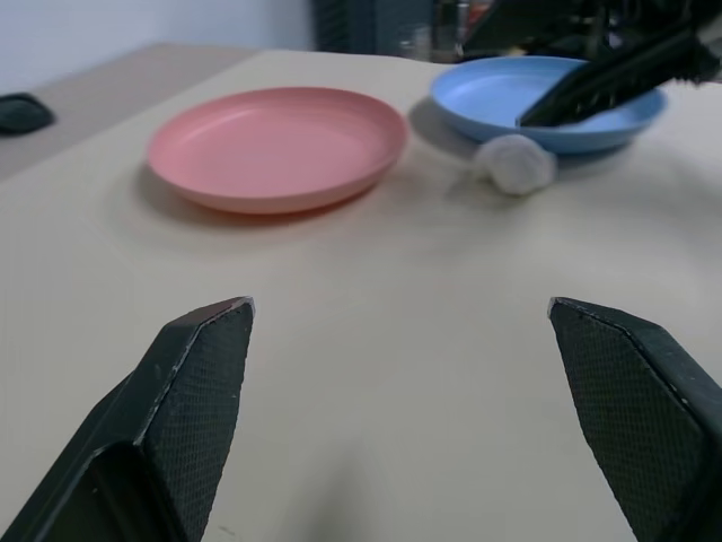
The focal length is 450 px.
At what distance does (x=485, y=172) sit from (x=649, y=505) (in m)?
0.261

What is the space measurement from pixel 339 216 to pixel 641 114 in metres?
0.275

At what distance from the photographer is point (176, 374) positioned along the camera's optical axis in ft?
0.215

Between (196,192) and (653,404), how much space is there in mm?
257

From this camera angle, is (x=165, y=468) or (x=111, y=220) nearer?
(x=165, y=468)

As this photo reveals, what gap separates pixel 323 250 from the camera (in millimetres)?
258

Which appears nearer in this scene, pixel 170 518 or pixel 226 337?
pixel 170 518

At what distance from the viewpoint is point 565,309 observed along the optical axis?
96 millimetres

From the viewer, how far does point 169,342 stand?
0.235 ft

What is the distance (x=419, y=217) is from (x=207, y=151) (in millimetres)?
184

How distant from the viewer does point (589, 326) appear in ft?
0.280

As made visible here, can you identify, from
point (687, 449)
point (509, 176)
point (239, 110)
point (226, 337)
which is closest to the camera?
point (687, 449)

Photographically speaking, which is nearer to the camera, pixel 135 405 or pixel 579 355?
pixel 135 405

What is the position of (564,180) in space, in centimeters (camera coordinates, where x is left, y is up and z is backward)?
(-14.3, 6.5, -30.6)

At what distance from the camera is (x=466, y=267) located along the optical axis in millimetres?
240

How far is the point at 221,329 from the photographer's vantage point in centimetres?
8.3

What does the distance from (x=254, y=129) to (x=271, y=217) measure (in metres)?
0.137

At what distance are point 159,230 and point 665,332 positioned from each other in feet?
0.900

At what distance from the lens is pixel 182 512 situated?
0.063m

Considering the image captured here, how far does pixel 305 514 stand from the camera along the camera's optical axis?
14.3 cm

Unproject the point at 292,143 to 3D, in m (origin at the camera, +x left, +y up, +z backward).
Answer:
(0.053, 0.104, -0.360)

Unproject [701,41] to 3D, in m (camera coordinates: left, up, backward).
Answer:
(-0.156, 0.105, -0.199)

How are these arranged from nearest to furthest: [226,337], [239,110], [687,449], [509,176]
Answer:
[687,449]
[226,337]
[509,176]
[239,110]
